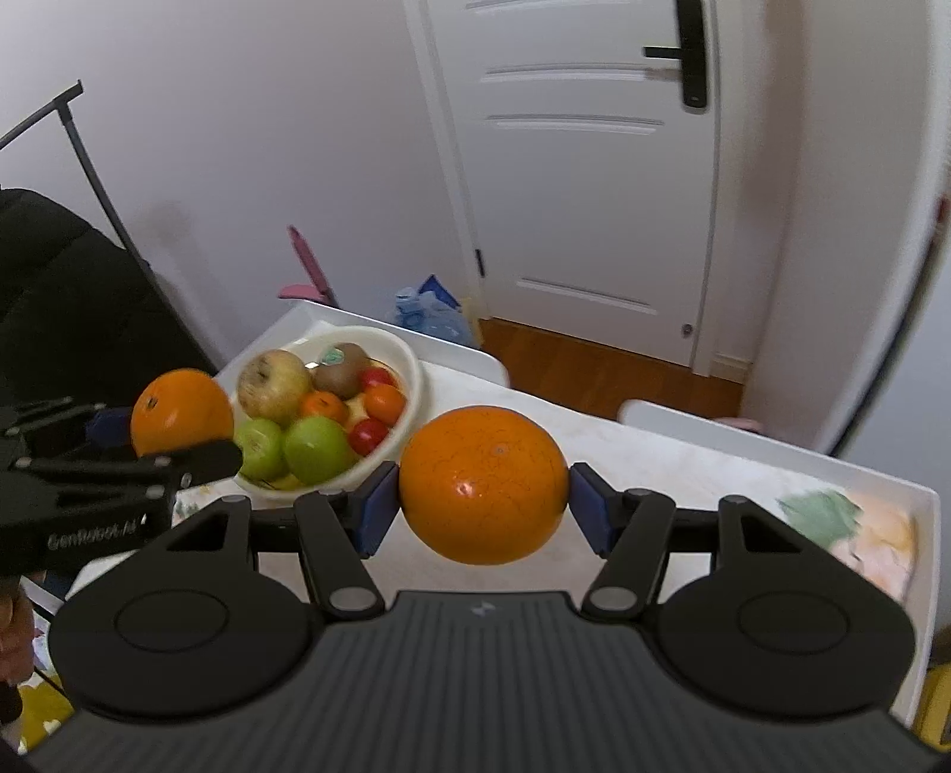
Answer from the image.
Planning a pinch grasp on the orange at (483, 478): how wide is it? Answer: approximately 2.0 inches
Compute the depth of the orange at (483, 478) in camera coordinates. Answer: approximately 4.8 inches
Report the depth value at the white bowl. Answer: approximately 16.4 inches
